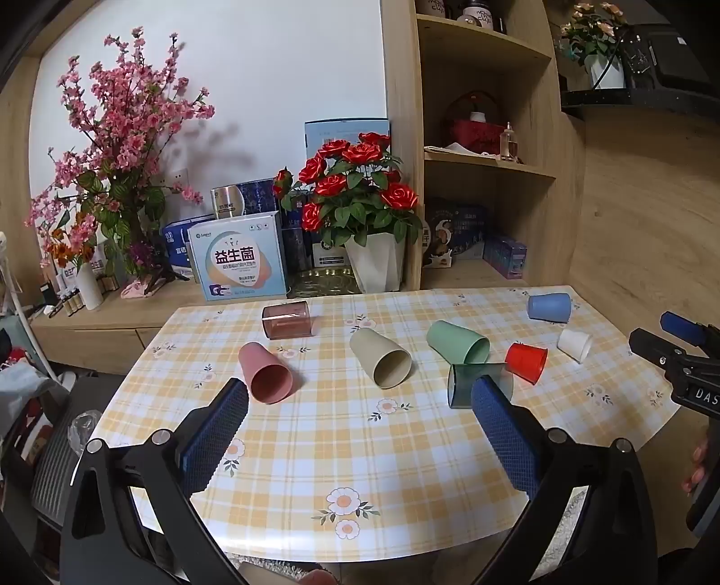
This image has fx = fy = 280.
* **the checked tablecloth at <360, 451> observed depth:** 0.33 m
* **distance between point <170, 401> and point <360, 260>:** 0.54 m
